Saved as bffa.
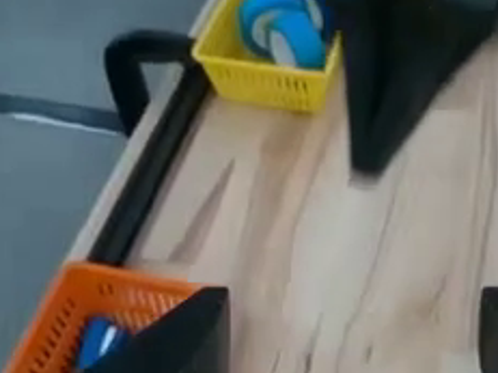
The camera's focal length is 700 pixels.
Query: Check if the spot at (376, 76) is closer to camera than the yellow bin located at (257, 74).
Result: yes
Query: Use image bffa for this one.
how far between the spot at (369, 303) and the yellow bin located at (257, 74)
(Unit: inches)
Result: about 8.0 inches
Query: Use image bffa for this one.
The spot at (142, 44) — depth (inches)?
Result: about 23.5 inches
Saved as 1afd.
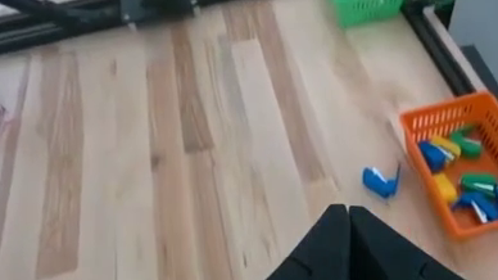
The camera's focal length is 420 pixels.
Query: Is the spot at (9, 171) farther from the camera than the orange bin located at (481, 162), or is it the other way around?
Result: the spot at (9, 171)
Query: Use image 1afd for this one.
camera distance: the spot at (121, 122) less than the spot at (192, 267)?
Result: no
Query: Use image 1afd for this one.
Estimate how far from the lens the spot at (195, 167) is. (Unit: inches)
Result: about 20.9 inches
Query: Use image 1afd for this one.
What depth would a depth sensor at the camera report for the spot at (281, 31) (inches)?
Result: about 25.6 inches
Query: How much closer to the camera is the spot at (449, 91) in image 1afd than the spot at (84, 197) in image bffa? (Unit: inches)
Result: 45.5 inches
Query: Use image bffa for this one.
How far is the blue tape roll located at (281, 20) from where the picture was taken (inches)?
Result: about 22.3 inches
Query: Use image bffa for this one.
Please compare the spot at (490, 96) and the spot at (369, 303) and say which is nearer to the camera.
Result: the spot at (369, 303)
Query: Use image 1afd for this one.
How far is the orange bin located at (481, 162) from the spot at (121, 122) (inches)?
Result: about 18.4 inches
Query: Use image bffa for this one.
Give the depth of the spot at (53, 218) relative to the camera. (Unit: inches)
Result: about 65.1 inches
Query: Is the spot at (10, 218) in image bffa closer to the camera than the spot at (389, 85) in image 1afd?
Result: no
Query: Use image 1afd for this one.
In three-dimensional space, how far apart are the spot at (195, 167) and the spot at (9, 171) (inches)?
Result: about 9.7 inches
